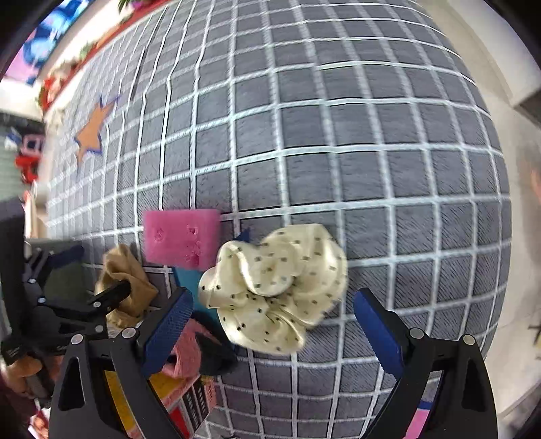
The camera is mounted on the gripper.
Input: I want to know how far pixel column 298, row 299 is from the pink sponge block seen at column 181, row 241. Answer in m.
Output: About 0.098 m.
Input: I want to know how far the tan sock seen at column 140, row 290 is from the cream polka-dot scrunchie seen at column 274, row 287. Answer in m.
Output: About 0.148 m.
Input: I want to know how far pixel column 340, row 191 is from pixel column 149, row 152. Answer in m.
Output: About 0.192 m.
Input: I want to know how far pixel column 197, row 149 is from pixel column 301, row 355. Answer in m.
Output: About 0.200 m.
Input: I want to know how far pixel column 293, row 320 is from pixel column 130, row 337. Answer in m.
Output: About 0.105 m.
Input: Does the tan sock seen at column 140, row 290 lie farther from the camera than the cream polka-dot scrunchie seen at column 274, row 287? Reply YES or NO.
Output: YES.
